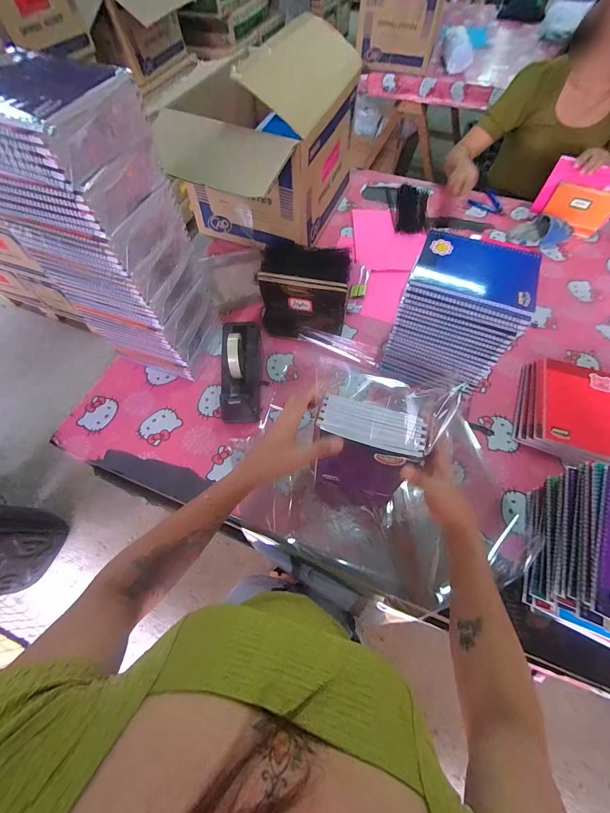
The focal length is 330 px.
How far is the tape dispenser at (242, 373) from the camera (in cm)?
68.1
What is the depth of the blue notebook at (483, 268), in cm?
55.9
